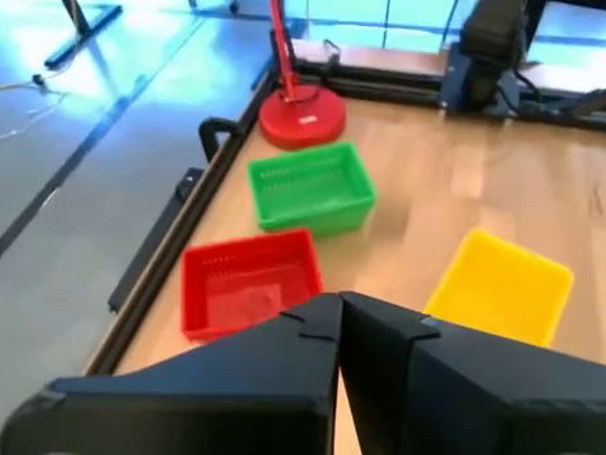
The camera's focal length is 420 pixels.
true width of the green basket at <312, 187> - 6.3 in.
the green basket at <312, 187> z-depth - 25.0 in.
